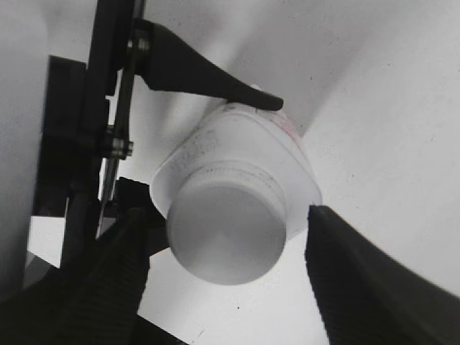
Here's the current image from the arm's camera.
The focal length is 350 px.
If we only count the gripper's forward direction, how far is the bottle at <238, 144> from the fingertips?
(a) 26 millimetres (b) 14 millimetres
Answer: (a)
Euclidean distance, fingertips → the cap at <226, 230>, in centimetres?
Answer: 0.5 centimetres.
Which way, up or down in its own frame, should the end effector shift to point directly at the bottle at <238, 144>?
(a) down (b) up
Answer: (b)
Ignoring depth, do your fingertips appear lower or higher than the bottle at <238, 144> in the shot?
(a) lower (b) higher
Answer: (a)
